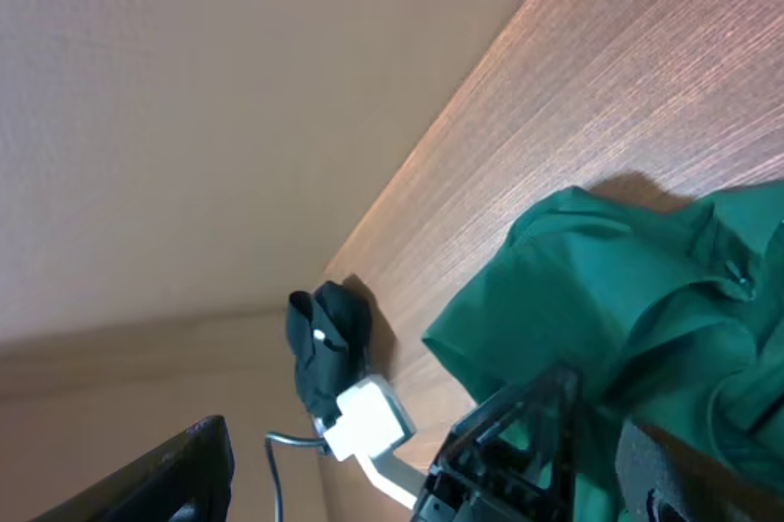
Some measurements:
[request] Quick one: depth of the green cloth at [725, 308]?
[reply] 10.1 inches.
[request] If you want to line up with the green cloth, is it a left or a right move?
[reply] Right.
